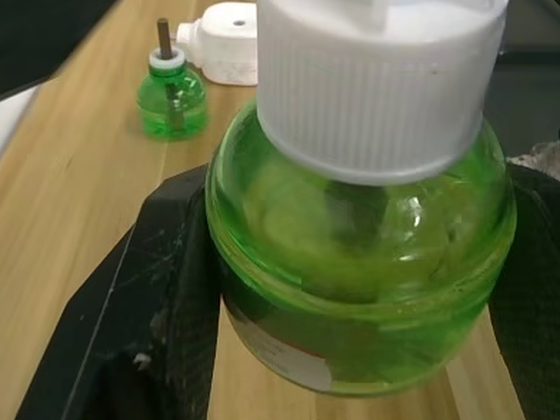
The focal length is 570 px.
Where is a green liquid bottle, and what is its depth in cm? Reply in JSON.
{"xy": [359, 259], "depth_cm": 6.3}
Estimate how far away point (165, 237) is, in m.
0.066
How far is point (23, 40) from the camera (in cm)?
6.3
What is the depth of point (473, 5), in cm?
5.5
